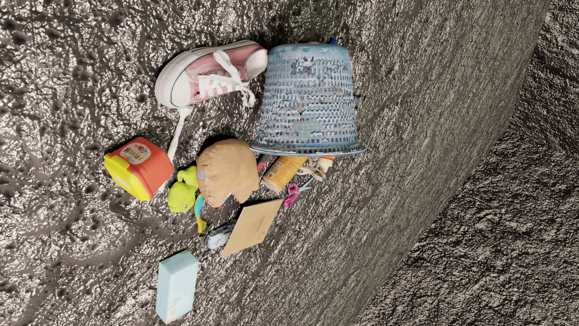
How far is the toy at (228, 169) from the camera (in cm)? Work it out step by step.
Edges: (219, 141), (219, 207)
True span across the line of sight ≈ 14.3 cm
Span in the image = 207 - 141 = 66 px
Focal length ≈ 420 px
Depth = focal length × true span / span in the image = 420 × 14.3 / 66 = 91.0 cm
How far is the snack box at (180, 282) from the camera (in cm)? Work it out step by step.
Edges: (180, 252), (173, 320)
True span across the line of sight ≈ 16.2 cm
Span in the image = √((180 - 173)² + (320 - 252)²) = 68 px
Depth = focal length × true span / span in the image = 420 × 16.2 / 68 = 100.1 cm
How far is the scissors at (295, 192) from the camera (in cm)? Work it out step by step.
Edges: (283, 205), (314, 178)
True span across the line of sight ≈ 12.1 cm
Span in the image = √((314 - 283)² + (205 - 178)²) = 41 px
Depth = focal length × true span / span in the image = 420 × 12.1 / 41 = 124.0 cm
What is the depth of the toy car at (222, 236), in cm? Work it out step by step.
Edges: (204, 241), (235, 225)
True span across the line of sight ≈ 8.5 cm
Span in the image = √((235 - 204)² + (241 - 225)²) = 35 px
Depth = focal length × true span / span in the image = 420 × 8.5 / 35 = 102.0 cm
